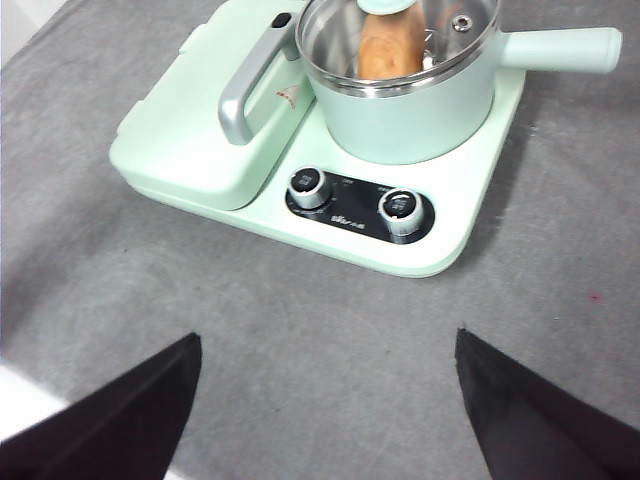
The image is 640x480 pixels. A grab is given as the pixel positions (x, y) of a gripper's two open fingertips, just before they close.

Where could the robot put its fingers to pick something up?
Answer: [[282, 182], [344, 197]]

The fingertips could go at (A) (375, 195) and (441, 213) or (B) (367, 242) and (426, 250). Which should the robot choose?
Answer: A

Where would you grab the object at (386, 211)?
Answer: [[368, 222], [436, 206]]

